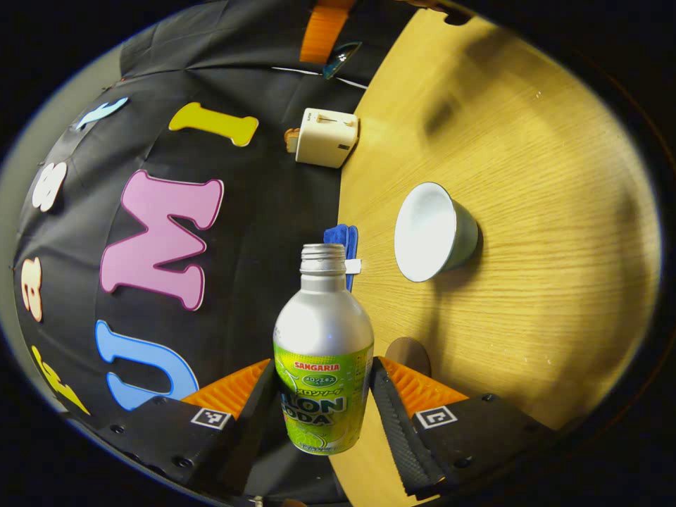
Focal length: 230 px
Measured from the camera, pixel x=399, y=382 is 101 millimeters away.
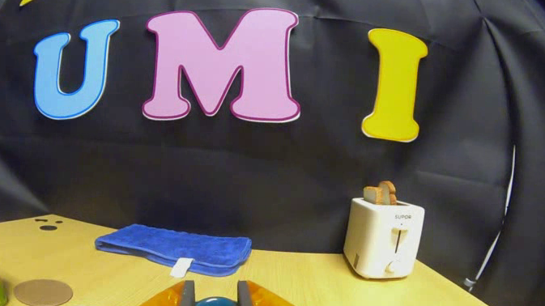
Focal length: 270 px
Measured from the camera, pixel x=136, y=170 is 643 millimeters away.
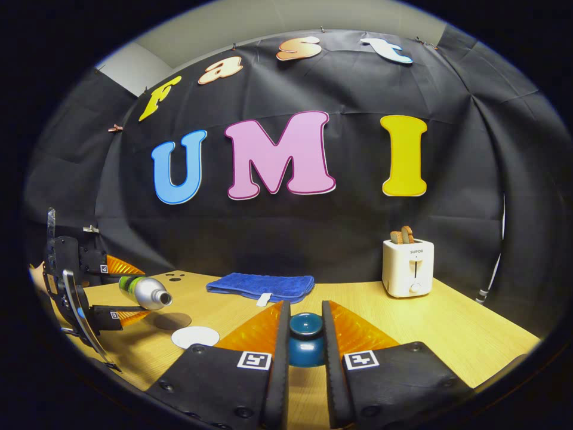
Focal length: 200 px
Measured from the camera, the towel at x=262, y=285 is 648 millimeters away.
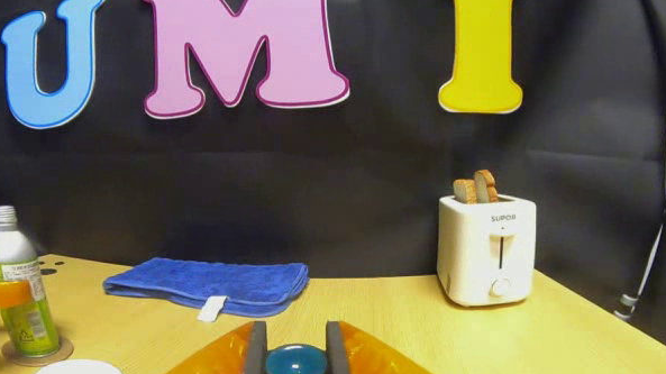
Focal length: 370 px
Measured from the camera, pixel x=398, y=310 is 526 millimeters away.
